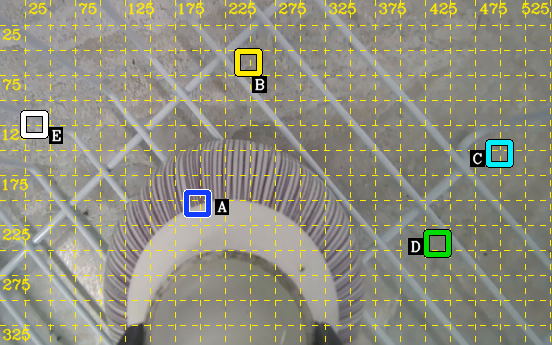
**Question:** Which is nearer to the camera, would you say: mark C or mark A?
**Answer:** mark A

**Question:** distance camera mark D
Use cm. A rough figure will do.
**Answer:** 19 cm

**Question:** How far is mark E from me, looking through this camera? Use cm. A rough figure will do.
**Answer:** 16 cm

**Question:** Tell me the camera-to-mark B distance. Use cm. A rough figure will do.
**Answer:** 17 cm

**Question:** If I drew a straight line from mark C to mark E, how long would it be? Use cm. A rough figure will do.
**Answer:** 25 cm

